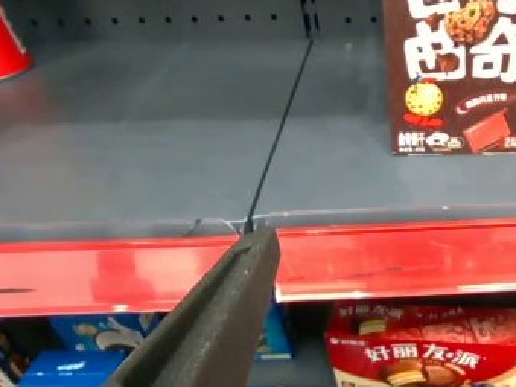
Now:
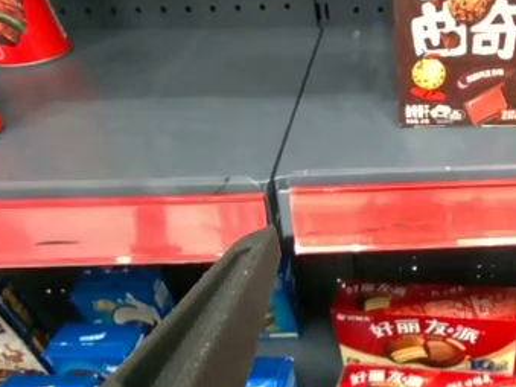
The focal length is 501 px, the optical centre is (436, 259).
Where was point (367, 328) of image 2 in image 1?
[362, 352]
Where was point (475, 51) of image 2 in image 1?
[475, 74]
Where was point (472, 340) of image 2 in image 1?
[472, 365]
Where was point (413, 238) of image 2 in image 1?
[407, 283]
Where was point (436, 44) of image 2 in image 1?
[431, 67]
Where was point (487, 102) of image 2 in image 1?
[489, 129]
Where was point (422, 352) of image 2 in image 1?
[420, 376]
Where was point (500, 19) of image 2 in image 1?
[502, 39]
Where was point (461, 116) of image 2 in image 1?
[460, 144]
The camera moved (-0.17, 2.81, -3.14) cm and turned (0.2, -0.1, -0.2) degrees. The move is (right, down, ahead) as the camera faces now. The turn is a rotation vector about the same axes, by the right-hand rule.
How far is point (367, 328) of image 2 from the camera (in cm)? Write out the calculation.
Match in image 1: (362, 352)
Lens distortion: small
Without the rotation = (362, 352) rotated by (-0.2, 0.1, 0.2) degrees = (363, 354)
Shift in y = 354 - 328 = 26 px
Pixels from centre = 354 - 259 = 95 px
Depth = (focal length * move down - pixels from centre * move ahead) / shift = (501 * 2.81 - 95 * (-3.14)) / 26 = (1407.81 - (-298.3)) / 26 = 1706.11 / 26 = 65.6 cm
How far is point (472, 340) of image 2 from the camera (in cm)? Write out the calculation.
Match in image 1: (472, 365)
Lens distortion: small
Without the rotation = (472, 365) rotated by (-0.2, 0.1, 0.2) degrees = (473, 367)
Shift in y = 367 - 340 = 27 px
Pixels from centre = 367 - 259 = 108 px
Depth = (focal length * move down - pixels from centre * move ahead) / shift = (501 * 2.81 - 108 * (-3.14)) / 27 = (1407.81 - (-339.12)) / 27 = 1746.93 / 27 = 64.7 cm
